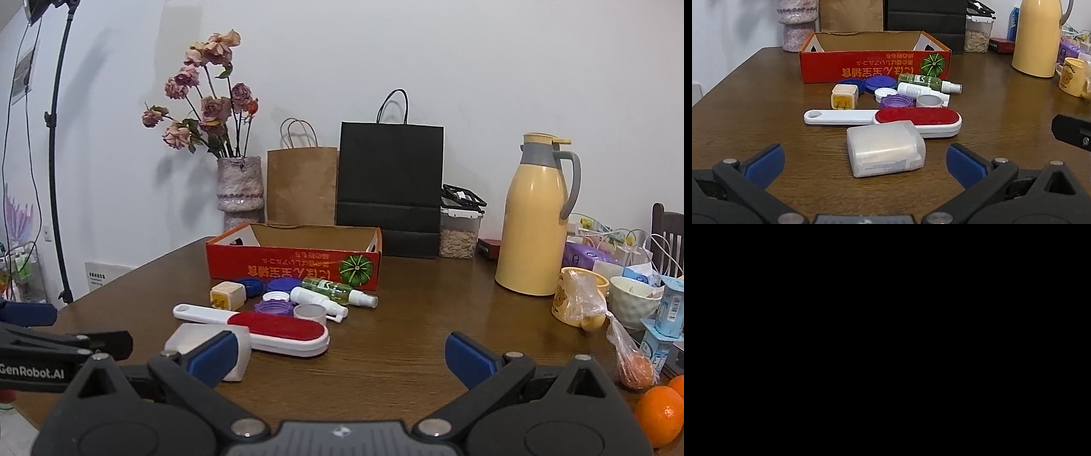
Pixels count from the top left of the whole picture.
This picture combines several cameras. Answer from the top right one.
Looking at the picture, what's the actual width of the translucent white plastic box located at column 884, row 153? -> about 3.5 in
How far from the camera would you say the red cardboard tray located at column 874, row 67 is? -> about 21.4 in
